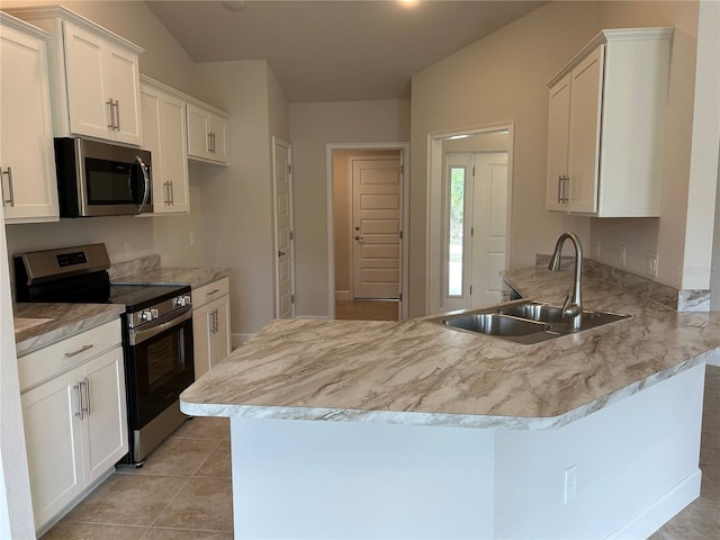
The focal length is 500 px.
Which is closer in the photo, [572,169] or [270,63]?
[572,169]

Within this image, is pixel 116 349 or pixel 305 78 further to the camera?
pixel 305 78

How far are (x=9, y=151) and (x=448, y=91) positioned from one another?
3658mm

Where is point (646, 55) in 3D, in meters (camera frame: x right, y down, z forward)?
(1.35, -1.01, 2.38)

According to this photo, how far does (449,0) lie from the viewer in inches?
152

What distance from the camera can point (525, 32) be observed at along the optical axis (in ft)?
13.0

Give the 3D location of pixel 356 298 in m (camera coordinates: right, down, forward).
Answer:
(-0.06, 0.44, 7.71)

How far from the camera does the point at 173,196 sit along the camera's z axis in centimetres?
376

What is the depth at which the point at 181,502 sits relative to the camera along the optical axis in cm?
241

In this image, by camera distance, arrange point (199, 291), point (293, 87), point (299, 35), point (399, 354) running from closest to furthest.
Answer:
point (399, 354)
point (199, 291)
point (299, 35)
point (293, 87)

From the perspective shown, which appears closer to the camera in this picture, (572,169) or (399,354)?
(399,354)

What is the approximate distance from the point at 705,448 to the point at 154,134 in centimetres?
398

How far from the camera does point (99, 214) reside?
2703 mm

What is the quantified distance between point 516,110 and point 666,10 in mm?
1684

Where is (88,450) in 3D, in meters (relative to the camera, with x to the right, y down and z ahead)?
(-1.26, 0.83, 2.33)

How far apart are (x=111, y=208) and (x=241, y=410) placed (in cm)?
205

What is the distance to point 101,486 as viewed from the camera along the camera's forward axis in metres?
2.56

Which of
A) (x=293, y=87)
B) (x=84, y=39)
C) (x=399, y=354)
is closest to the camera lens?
(x=399, y=354)

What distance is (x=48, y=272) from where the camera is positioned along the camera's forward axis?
275 cm

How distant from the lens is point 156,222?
4051 mm

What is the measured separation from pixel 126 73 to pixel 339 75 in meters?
2.57

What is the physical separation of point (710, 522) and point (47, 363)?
2.88 meters

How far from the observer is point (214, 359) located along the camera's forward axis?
3689mm
